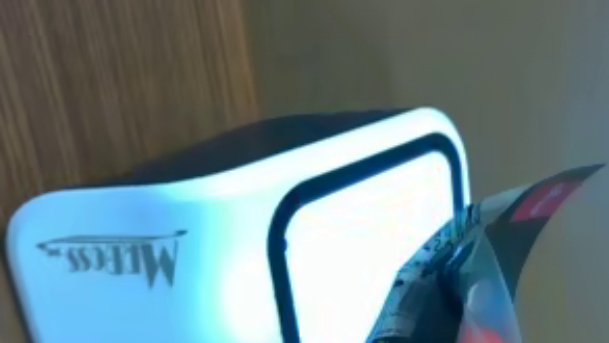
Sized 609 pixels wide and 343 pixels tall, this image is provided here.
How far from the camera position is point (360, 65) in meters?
0.283

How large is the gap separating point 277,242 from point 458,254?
8.2cm

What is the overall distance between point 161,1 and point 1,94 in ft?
0.231

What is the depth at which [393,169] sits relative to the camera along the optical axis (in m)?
0.205

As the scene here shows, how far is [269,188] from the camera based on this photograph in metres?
0.173

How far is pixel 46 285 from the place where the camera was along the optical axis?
183 millimetres

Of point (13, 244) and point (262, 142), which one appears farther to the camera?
point (262, 142)

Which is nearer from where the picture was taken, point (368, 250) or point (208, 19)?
point (368, 250)

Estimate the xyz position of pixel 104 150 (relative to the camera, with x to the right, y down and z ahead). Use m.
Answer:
(-0.059, -0.006, 0.218)

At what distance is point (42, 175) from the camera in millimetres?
198

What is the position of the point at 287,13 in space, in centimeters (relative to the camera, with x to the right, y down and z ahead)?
(-0.5, -6.6, 29.2)

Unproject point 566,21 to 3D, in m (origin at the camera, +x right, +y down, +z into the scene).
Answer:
(0.097, -0.056, 0.240)

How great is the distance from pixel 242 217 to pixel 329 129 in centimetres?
5.2

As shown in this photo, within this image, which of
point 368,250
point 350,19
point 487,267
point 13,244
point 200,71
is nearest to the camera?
point 487,267

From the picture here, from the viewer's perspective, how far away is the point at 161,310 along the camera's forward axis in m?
0.172

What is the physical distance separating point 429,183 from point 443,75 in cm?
6.7

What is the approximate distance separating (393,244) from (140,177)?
7.7 cm

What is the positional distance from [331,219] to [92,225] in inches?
2.37

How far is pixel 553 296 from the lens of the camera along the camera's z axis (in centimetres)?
27.0

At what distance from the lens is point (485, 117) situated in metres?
0.264

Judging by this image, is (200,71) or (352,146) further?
(200,71)

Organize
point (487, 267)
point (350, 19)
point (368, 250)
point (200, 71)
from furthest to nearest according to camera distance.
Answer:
point (350, 19) > point (200, 71) > point (368, 250) > point (487, 267)

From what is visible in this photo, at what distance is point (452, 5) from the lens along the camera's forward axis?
258 mm
